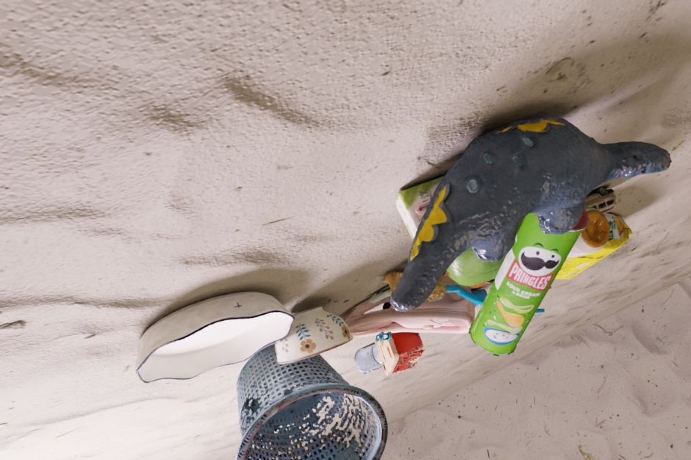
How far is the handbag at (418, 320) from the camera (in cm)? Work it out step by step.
Opposite edges: (343, 314), (475, 312)
Physical size across the line of sight ≈ 22.4 cm
Apparent size = √((475 - 343)² + (314 - 312)²) = 132 px
Focal length ≈ 690 px
Distance from the camera = focal length · physical size / apparent size = 690 · 22.4 / 132 = 117.1 cm
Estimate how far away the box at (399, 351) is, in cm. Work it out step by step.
Opposite edges: (375, 349), (424, 349)
Physical size across the line of sight ≈ 9.3 cm
Apparent size = 424 - 375 = 49 px
Distance from the camera = focal length · physical size / apparent size = 690 · 9.3 / 49 = 131.0 cm
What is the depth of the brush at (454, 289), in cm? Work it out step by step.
Opposite edges: (387, 287), (544, 309)
Physical size across the line of sight ≈ 23.8 cm
Apparent size = √((544 - 387)² + (309 - 287)²) = 159 px
Distance from the camera = focal length · physical size / apparent size = 690 · 23.8 / 159 = 103.3 cm
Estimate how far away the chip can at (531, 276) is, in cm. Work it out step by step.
Opposite edges: (547, 233), (486, 351)
Physical size across the line of sight ≈ 16.9 cm
Apparent size = √((547 - 486)² + (351 - 233)²) = 133 px
Distance from the camera = focal length · physical size / apparent size = 690 · 16.9 / 133 = 87.7 cm
